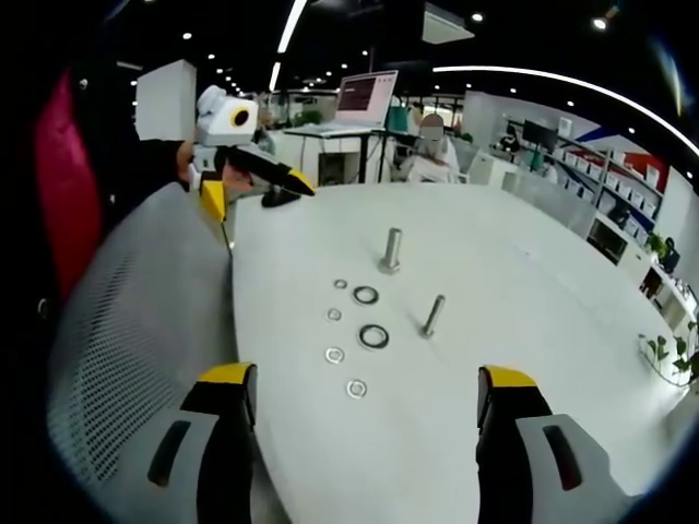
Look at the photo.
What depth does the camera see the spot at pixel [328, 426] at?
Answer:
approximately 163 mm
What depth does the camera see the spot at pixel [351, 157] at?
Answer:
approximately 2140 mm
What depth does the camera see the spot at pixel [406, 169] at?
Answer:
approximately 2126 mm
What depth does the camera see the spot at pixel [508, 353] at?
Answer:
approximately 229 mm
